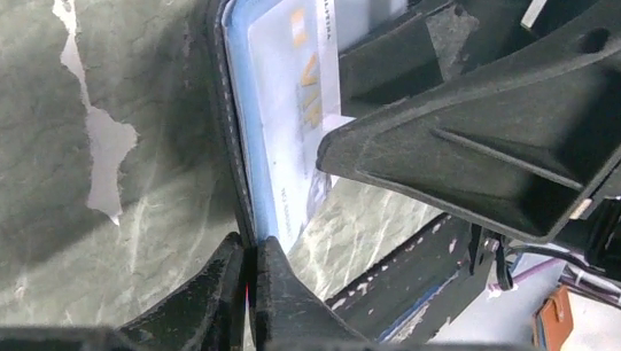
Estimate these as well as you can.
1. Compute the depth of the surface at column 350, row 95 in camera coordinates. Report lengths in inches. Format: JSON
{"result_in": 7.7}
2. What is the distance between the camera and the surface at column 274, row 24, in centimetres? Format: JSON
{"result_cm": 13.6}
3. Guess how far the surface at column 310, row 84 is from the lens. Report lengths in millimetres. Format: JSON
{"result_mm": 163}
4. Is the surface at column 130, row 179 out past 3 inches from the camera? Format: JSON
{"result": true}
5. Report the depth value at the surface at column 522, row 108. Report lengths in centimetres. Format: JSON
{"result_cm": 15.5}
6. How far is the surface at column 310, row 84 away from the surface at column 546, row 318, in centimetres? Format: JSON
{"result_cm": 65.4}
